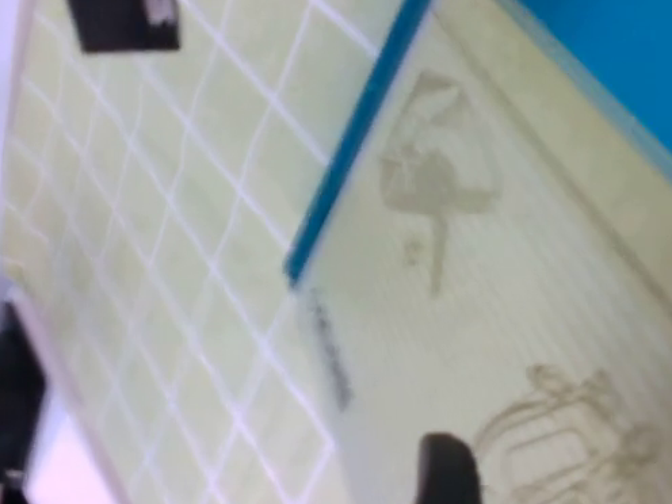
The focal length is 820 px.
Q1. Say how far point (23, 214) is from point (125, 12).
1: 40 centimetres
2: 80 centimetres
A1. 1

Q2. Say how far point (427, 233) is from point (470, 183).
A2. 2 centimetres

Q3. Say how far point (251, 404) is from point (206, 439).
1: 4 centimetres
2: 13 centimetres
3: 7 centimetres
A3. 1

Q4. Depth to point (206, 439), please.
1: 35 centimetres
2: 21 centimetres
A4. 1

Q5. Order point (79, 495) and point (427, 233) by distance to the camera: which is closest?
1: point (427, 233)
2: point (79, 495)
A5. 1

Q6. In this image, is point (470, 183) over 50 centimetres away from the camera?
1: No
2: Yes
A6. 1

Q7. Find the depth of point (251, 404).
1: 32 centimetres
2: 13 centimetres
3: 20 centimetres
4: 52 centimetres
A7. 1

